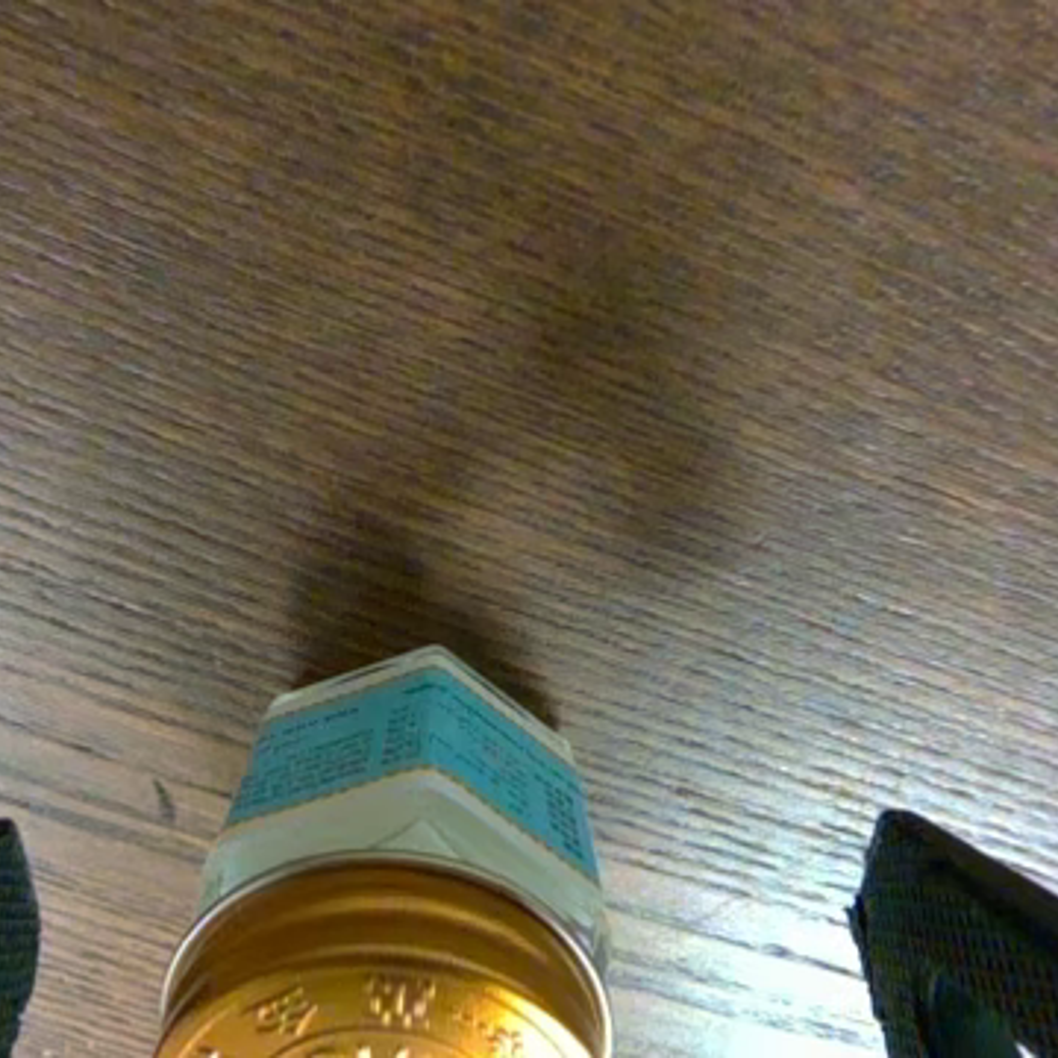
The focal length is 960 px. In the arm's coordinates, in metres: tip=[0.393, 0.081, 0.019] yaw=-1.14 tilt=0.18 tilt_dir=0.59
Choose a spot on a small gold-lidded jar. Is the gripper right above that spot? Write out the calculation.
Small gold-lidded jar: pixel (392, 956)
Where the gripper would land: (446, 868)
Offset right in the picture ≈ -0.004 m
Offset up in the picture ≈ 0.006 m, after correcting for the viewing angle (in raw pixels, the point is below the landing spot)
Picture right, in the arm's axes = (cos(yaw), sin(yaw)) = (cos(-1.14), sin(-1.14)) = (0.418, -0.909)
Picture up, in the arm's axes = (-sin(yaw), cos(yaw)) = (0.909, 0.418)
Move = offset right * picture right + offset up * picture up = -0.004 * (0.418, -0.909) + 0.006 * (0.909, 0.418) = (0.004, 0.006) m
New position = tip + move = (0.393, 0.081) + (0.004, 0.006) = (0.397, 0.087) m
Length of the move = sqrt(0.004^2 + 0.006^2) = 0.007 m
Lined up (within 0.02 m)? 0.007 < 0.02, so yes
